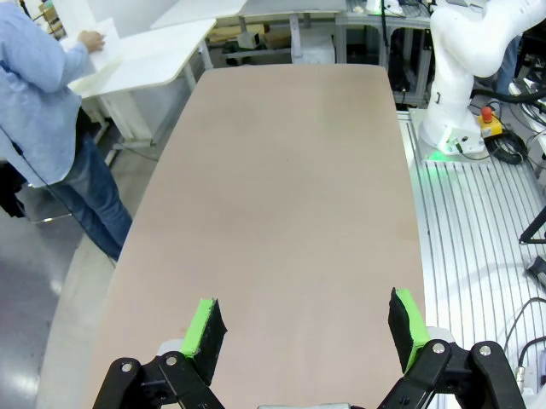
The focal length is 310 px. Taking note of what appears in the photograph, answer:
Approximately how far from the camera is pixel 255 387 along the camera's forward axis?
0.429 m

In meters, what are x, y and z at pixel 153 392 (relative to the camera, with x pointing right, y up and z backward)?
(-0.041, -0.061, -0.086)

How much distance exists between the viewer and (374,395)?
396 millimetres

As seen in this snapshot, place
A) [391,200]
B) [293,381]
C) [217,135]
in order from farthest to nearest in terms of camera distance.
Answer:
[217,135]
[391,200]
[293,381]

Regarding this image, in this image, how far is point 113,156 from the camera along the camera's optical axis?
2.231 m

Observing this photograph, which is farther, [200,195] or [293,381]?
[200,195]

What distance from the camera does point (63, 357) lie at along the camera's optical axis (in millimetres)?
1304

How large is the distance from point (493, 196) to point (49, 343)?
2201 millimetres

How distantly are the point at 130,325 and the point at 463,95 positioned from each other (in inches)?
37.68

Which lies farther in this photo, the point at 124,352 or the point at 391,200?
the point at 391,200

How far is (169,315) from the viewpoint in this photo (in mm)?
514

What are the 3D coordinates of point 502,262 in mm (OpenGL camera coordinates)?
(561, -128, -606)

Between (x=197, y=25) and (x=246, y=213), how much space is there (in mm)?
1208

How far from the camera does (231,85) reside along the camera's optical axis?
90.4cm

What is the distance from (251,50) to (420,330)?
8.855ft

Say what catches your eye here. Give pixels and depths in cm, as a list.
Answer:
- bare tan tabletop (290, 196): 63.0 cm

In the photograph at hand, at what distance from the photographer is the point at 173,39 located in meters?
1.264

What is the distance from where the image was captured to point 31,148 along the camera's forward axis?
74.1cm
